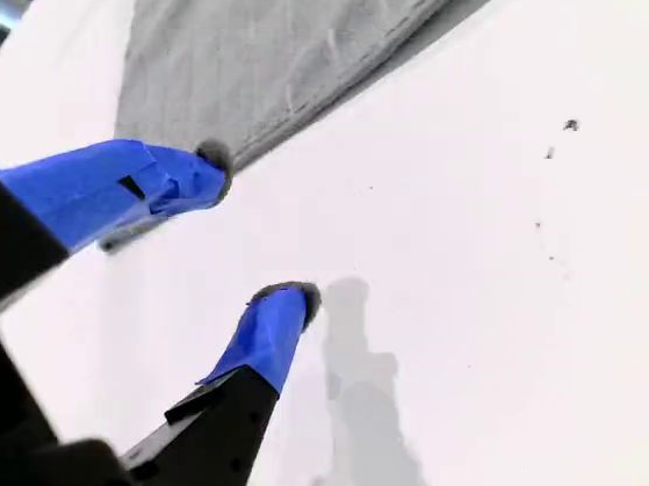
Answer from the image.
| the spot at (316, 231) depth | 19.1cm |
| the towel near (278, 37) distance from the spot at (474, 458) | 19.0cm |
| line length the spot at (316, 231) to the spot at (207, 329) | 6.8cm |
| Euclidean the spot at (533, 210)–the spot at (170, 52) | 25.7cm |
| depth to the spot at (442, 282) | 15.1cm |
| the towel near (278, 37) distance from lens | 23.7cm |
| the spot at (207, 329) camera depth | 22.1cm |
